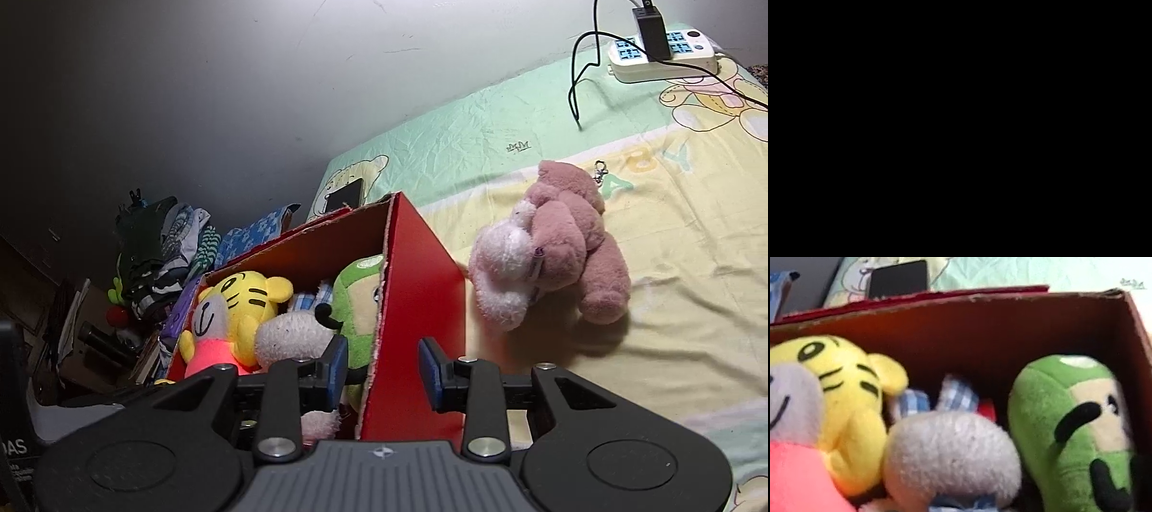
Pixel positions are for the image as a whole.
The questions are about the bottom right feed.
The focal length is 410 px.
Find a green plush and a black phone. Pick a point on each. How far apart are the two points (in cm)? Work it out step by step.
Green plush: at (1073, 448), depth ≈ 21.6 cm
Black phone: at (899, 280), depth ≈ 45.5 cm
Offset across the image ≈ 25.0 cm
Depth offset = 45.5 − 21.6 = 23.9 cm
Total distance = √(offset across the image² + depth offset²) = √(25.0² + 23.9²) = 34.6 cm
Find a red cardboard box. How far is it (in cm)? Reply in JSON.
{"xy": [925, 311], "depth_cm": 25.0}
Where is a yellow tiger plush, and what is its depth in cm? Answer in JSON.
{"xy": [788, 425], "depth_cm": 19.4}
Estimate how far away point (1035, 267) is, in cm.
48.5
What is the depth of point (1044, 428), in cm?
22.5
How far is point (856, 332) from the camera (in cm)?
25.4
